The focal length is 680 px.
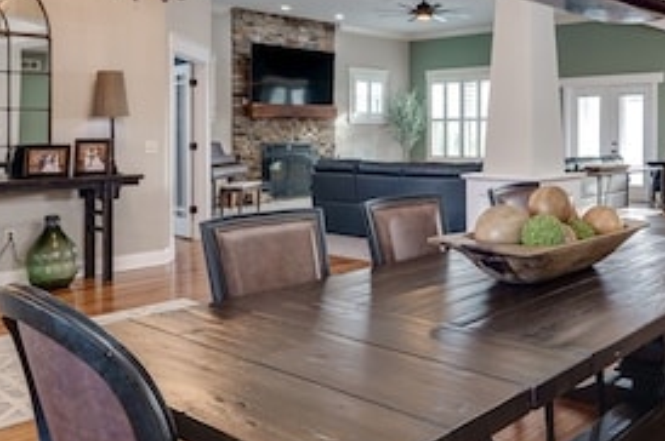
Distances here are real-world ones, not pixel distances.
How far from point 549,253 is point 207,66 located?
608cm

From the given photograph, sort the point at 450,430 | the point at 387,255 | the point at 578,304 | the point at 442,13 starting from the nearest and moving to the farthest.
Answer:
1. the point at 450,430
2. the point at 578,304
3. the point at 387,255
4. the point at 442,13

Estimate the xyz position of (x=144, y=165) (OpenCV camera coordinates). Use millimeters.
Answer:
(-1523, -505, 6260)

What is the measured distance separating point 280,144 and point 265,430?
10.00 meters

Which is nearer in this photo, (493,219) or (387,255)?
(493,219)

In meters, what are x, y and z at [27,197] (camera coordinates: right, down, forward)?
(-2.17, -0.22, 5.68)

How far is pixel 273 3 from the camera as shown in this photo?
9761 millimetres

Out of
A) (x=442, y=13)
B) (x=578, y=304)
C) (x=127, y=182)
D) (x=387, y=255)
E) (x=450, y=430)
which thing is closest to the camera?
(x=450, y=430)

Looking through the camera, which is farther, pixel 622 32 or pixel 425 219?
pixel 622 32

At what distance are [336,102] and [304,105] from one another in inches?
32.2

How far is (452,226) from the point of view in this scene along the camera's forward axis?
5.89m

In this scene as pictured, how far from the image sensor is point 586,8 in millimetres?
2356

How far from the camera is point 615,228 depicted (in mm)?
2199

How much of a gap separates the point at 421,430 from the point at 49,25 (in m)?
5.23

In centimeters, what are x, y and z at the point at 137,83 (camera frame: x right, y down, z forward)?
(-157, -118, 609)

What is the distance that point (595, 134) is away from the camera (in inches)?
419

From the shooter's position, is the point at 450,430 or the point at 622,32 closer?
the point at 450,430

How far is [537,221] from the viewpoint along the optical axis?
2.03 meters

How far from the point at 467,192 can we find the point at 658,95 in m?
6.12

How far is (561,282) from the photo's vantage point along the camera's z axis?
2111 millimetres

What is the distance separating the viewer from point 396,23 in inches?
435

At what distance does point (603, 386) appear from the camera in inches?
111

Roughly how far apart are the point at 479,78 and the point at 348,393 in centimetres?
1124
